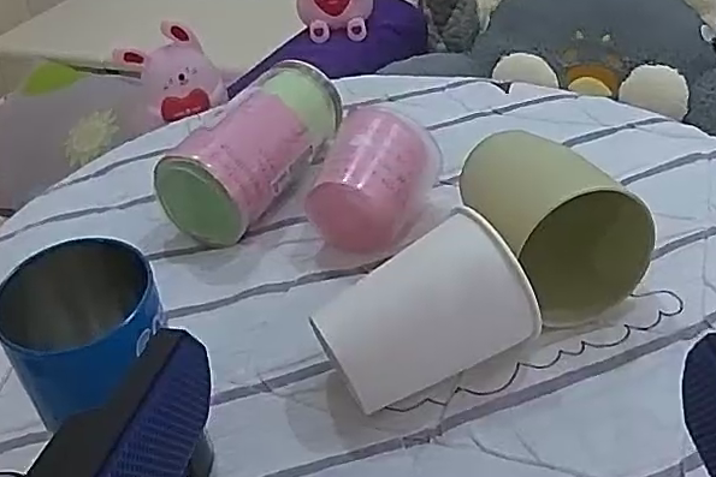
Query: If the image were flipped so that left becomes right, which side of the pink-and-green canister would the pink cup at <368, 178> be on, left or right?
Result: left
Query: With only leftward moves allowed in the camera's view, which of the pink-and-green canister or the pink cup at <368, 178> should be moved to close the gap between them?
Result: the pink cup
